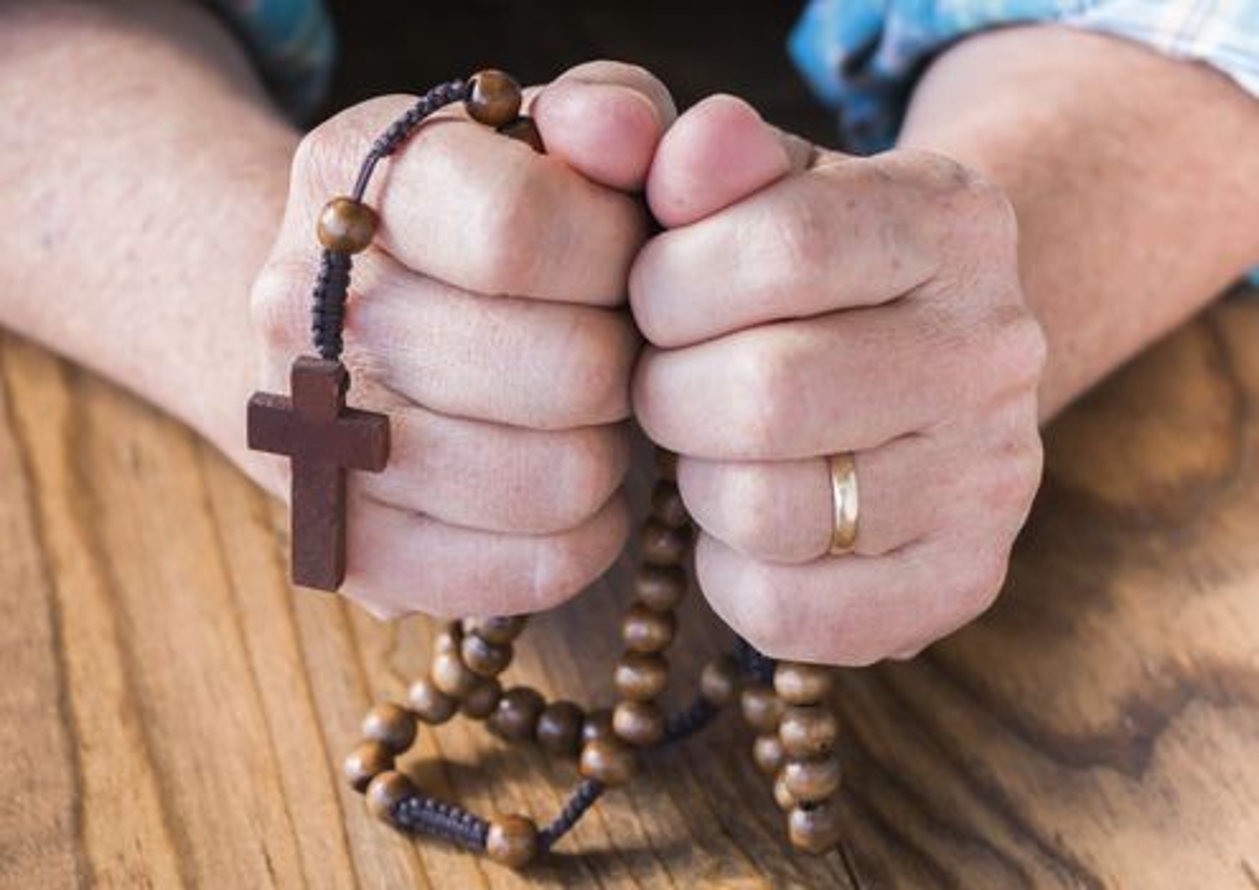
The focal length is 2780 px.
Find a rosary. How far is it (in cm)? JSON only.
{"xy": [487, 644], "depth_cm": 52.4}
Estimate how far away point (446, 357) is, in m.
0.482
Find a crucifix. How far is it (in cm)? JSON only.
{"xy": [319, 461], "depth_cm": 48.9}
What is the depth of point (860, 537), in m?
0.488
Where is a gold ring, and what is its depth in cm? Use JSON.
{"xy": [843, 502], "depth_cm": 48.4}
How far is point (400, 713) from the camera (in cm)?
52.5
